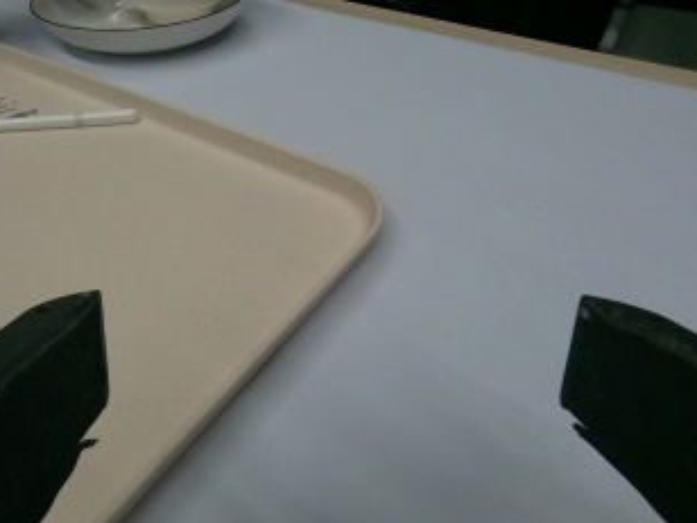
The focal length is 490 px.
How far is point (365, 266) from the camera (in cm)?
22.1
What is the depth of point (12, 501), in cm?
6.4
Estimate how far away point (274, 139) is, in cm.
29.5
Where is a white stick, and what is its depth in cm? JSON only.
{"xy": [121, 116], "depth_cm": 30.4}
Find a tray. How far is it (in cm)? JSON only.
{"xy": [164, 211], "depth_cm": 24.5}
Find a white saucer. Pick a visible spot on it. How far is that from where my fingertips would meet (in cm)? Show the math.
Where the fingertips would meet: pixel (323, 300), depth: about 11.2 cm
White saucer: pixel (143, 35), depth: about 35.8 cm
Forward = object depth - fingertip depth = 35.8 - 11.2 = 24.6 cm
Right of the fingertips: about -11.2 cm
Down from the fingertips: about -17.9 cm
Distance = sqrt(forward^2 + right^2 + down^2) = sqrt(24.6^2 + (-11.2)^2 + (-17.9)^2) = 32.4 cm
